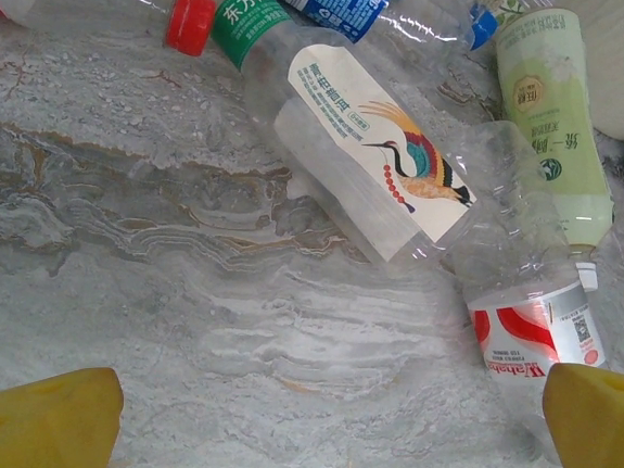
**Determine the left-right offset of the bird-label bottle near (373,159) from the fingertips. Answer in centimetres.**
right 2.1 cm

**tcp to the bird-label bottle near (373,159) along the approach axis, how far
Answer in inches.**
5.3 in

